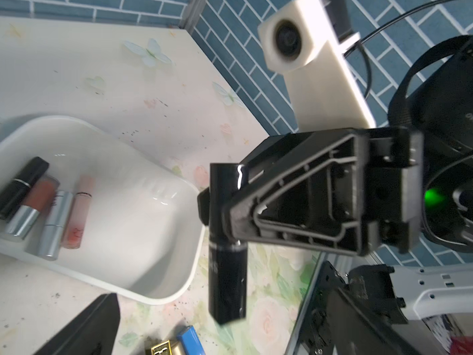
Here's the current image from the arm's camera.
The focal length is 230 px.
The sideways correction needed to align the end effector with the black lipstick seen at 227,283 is two millimetres to the right.
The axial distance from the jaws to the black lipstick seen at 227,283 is thirteen millimetres.
